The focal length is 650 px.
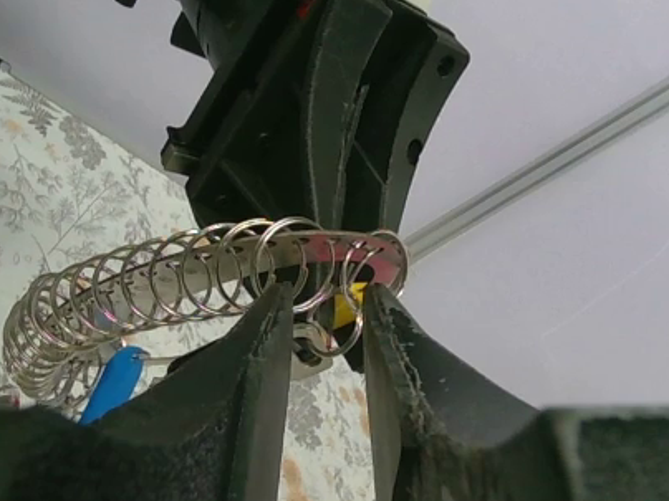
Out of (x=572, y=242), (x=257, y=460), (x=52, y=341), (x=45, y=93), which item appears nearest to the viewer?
(x=257, y=460)

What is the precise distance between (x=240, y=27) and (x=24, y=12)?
1.773 feet

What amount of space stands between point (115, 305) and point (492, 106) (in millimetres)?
781

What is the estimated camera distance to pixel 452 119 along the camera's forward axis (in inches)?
34.51

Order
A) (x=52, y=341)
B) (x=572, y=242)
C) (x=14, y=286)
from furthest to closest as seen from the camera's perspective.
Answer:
(x=572, y=242), (x=14, y=286), (x=52, y=341)

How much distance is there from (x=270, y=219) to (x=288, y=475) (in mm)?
524

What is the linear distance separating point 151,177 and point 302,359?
606 millimetres

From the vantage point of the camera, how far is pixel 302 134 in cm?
20.3

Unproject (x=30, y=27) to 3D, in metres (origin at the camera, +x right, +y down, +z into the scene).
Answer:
(-0.328, -0.241, 0.681)

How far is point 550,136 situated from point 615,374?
0.345 m

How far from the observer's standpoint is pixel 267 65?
218mm

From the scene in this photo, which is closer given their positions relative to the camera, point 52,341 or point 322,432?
point 52,341

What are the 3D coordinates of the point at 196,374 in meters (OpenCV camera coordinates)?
(-0.019, 0.017, 0.092)

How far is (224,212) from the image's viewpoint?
0.769 feet

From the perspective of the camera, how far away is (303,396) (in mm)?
775

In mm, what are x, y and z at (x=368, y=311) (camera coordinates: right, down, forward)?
(7, 12, 126)

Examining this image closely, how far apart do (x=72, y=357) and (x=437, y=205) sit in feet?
2.819

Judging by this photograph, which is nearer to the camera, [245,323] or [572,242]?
[245,323]

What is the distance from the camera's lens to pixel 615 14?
78.4 centimetres

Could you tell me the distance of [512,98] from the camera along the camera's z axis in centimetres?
86.4

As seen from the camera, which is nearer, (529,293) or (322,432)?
(322,432)

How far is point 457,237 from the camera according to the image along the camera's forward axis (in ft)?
3.384

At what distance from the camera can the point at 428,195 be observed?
3.233 feet
